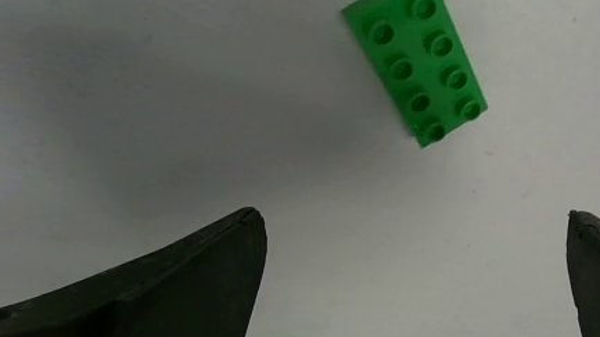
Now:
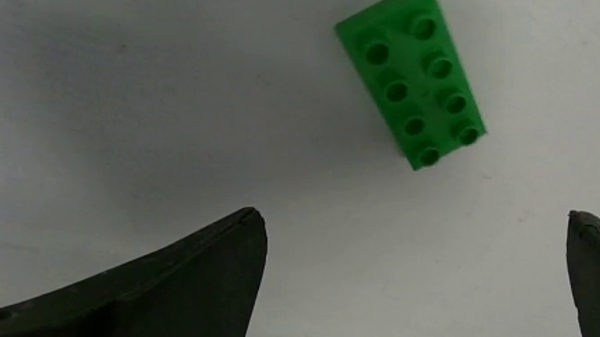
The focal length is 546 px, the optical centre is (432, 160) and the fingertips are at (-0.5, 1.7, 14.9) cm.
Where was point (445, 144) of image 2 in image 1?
[450, 120]
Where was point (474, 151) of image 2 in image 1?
[477, 128]
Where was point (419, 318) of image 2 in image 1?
[432, 298]
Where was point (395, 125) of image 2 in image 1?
[401, 103]
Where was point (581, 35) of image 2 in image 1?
[571, 11]
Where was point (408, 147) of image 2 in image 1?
[414, 124]
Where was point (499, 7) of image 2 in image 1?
out of view
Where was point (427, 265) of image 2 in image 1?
[436, 243]
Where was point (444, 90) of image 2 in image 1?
[446, 68]
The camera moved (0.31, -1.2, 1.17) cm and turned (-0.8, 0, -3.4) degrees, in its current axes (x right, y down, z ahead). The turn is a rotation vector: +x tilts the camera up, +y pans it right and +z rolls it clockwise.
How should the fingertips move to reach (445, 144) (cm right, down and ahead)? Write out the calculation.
In image 1: (450, 120)
Lens distortion: small
With the camera's turn undone = (450, 120) rotated by (0.8, 0, 3.4) degrees = (453, 113)
Shift in y = 113 - 144 = -31 px
Pixels from centre = 113 - 160 = -47 px
Depth = (focal length × move down - pixels from centre × move ahead) / shift = (546 × (-1.2) - (-47) × 1.17) / (-31) = (-655.2 - (-54.99)) / (-31) = -600.21 / (-31) = 19.4 cm
Right of the camera = (x - centre x) × depth / focal length = (445 - 432) × 19.4 / 546 = 0.5 cm
Down from the camera = (y - centre y) × depth / focal length = (144 - 160) × 19.4 / 546 = -0.6 cm
Offset = (right, down, depth) - fingertips = (0.5, -0.6, 19.4) - (-0.5, 1.7, 14.9) = (1.0, -2.3, 4.5) cm
Between the fingers? no
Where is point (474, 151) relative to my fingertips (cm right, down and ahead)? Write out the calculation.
In image 1: (477, 128)
Lens distortion: small
With the camera's turn undone = (477, 128) rotated by (0.8, 0, 3.4) degrees = (479, 123)
Shift in y = 123 - 151 = -28 px
Pixels from centre = 123 - 160 = -37 px
Depth = (focal length × move down - pixels from centre × move ahead) / shift = (546 × (-1.2) - (-37) × 1.17) / (-28) = (-655.2 - (-43.29)) / (-28) = -611.91 / (-28) = 21.9 cm
Right of the camera = (x - centre x) × depth / focal length = (474 - 432) × 21.9 / 546 = 1.7 cm
Down from the camera = (y - centre y) × depth / focal length = (151 - 160) × 21.9 / 546 = -0.4 cm
Offset = (right, down, depth) - fingertips = (1.7, -0.4, 21.9) - (-0.5, 1.7, 14.9) = (2.2, -2.1, 7.0) cm
Between the fingers? no
